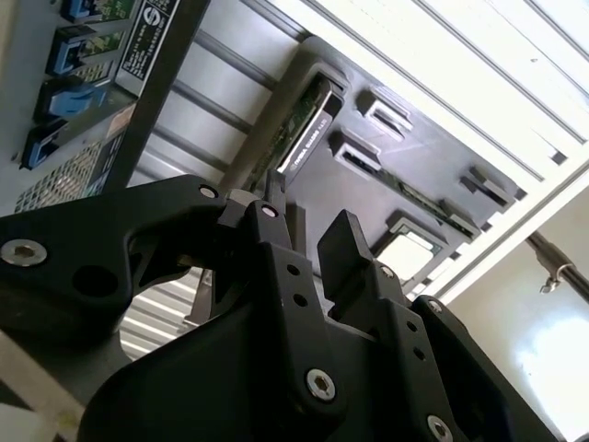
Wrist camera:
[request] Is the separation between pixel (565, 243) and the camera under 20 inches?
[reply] no
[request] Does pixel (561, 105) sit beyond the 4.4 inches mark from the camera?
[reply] yes
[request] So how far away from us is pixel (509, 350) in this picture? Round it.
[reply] 69 inches
